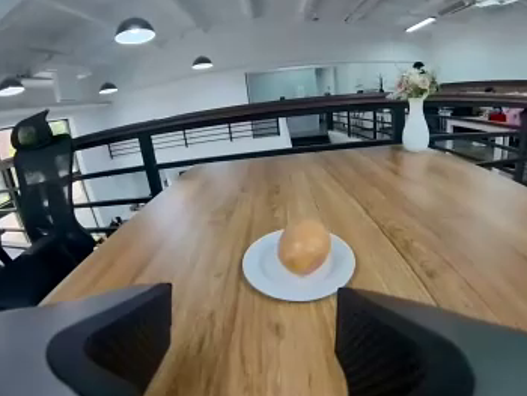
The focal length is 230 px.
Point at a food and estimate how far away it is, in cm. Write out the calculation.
Position in the image: (304, 246)
Opposite edges: (304, 220), (304, 274)
Span in the image = 274 - 220 = 54 px
True span ≈ 6.8 cm
Depth = focal length * true span / span in the image = 230 * 6.8 / 54 = 29.0 cm
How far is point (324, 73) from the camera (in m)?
5.927
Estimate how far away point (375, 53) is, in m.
5.115
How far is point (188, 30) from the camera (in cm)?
515.8
